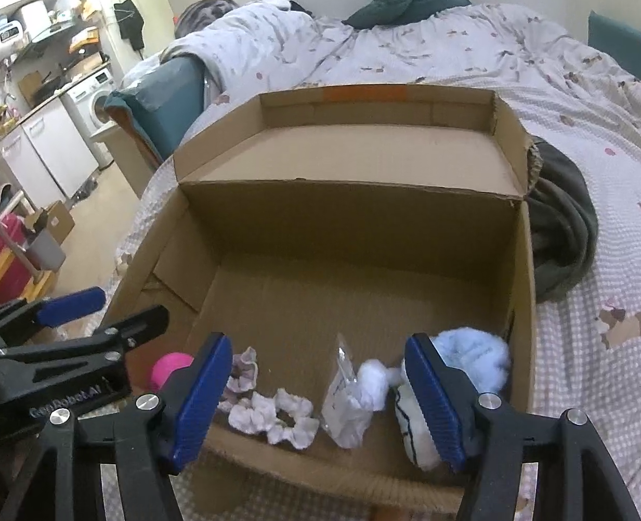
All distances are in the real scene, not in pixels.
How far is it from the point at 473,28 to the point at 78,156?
2840mm

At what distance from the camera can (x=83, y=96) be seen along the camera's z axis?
1.91 m

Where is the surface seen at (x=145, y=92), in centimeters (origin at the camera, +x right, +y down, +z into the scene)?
(-32.4, -31.0, 46.9)

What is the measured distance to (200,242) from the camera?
11.95 inches

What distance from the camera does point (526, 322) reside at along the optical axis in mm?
143

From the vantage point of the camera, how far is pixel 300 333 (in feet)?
0.90

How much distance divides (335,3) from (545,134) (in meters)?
1.30

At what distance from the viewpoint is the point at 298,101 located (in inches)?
14.27

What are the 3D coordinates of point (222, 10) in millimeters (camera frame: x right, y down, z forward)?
(-344, -877, 829)

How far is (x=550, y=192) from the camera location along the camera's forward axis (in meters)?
0.23

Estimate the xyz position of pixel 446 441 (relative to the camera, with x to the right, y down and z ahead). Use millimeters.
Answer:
(33, 48, 70)

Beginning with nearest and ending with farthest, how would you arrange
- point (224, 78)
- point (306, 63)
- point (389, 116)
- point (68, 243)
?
1. point (389, 116)
2. point (224, 78)
3. point (306, 63)
4. point (68, 243)

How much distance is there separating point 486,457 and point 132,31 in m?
3.64

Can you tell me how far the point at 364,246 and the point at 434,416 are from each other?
0.20 metres

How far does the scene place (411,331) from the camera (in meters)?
0.25

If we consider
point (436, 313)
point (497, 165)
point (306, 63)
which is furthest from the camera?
point (306, 63)

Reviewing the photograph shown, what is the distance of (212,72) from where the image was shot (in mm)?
622

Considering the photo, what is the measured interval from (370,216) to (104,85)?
10.449 feet

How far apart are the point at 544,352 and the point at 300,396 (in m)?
0.21

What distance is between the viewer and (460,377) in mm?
86

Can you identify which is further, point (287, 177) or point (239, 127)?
point (239, 127)

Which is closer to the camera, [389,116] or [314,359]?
[314,359]

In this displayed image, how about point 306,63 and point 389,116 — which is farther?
point 306,63
